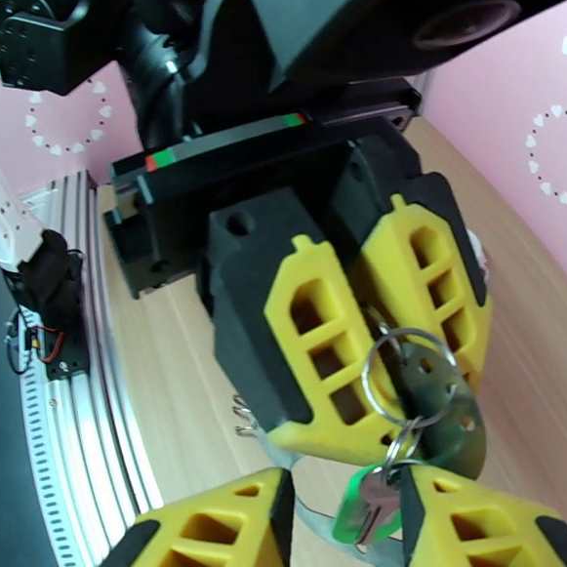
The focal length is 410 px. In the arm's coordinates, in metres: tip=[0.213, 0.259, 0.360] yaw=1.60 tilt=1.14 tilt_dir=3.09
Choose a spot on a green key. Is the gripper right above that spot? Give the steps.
Green key: pixel (368, 506)
Spot straight below the gripper: (353, 484)
Offset right in the image ≈ 0.006 m
Offset up in the image ≈ -0.004 m
Image right, in the arm's axes = (cos(yaw), sin(yaw)) = (cos(1.60), sin(1.60)) = (-0.029, 1.000)
Image up, in the arm's axes = (-sin(yaw), cos(yaw)) = (-1.000, -0.029)
Move = offset right × image right + offset up × image up = 0.006 × (-0.029, 1.000) + (-0.004) × (-1.000, -0.029) = (0.004, 0.006) m
Target = tip + move = (0.213, 0.259) + (0.004, 0.006) = (0.217, 0.265) m
Distance to move = √(0.004² + 0.006²) = 0.007 m
Lined up (within 0.02 m)? 0.007 < 0.02, so yes
